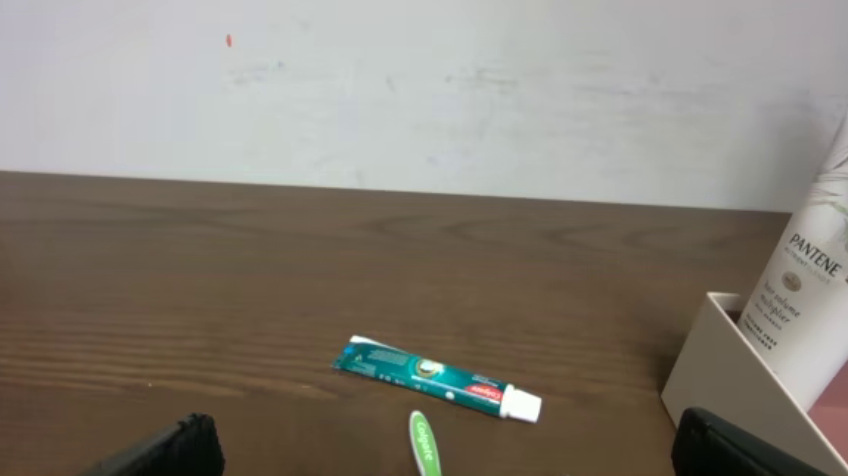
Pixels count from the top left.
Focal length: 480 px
The lateral offset of the toothpaste tube @ (370, 360) from the gripper fingertips is 4.4cm left.
From the fingertips, the distance to the green toothbrush @ (421, 432) comes to 19.4cm.
The white tube @ (831, 285) lies roughly 22.8cm from the fingertips.
